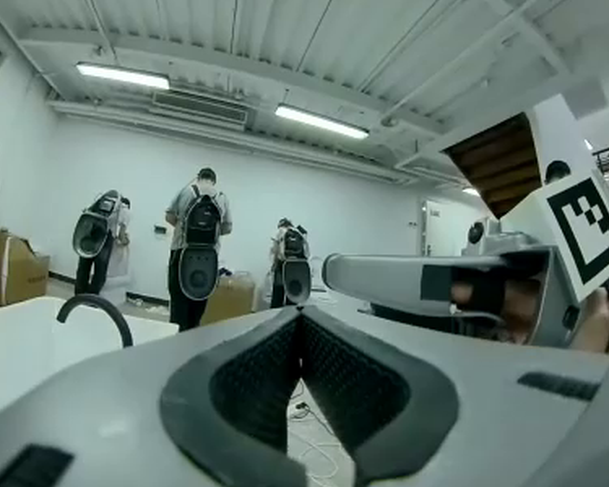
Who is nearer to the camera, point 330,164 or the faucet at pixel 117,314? The faucet at pixel 117,314 is closer to the camera.
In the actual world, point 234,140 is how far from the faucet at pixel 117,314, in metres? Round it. approx 3.33 m
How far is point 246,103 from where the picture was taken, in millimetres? I'd say 2716 mm.
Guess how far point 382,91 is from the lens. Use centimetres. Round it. Approximately 244 cm.
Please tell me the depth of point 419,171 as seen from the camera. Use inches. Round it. Depth: 155 in.
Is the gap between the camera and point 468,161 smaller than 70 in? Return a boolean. false
